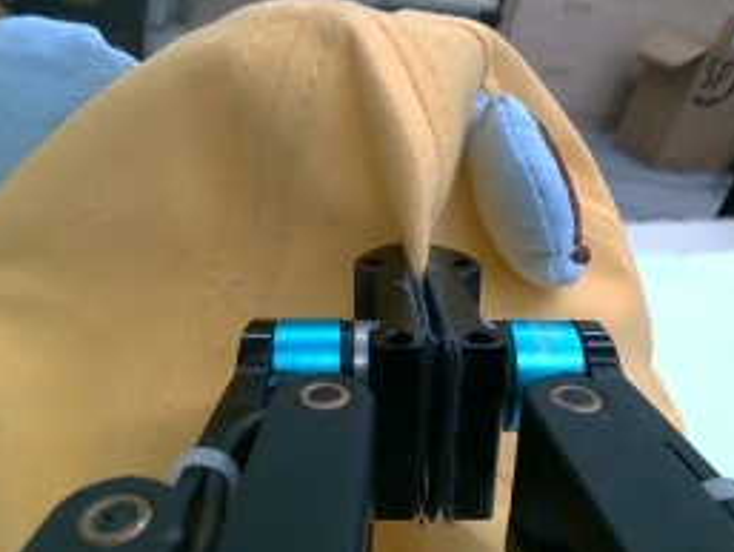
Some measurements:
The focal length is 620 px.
<question>distance camera the pale blue stuffed ear
Answer in a sentence. Don't guess: give "skip" if it isn't shown.</question>
<answer>The distance between the camera and the pale blue stuffed ear comes out to 13.3 centimetres.</answer>
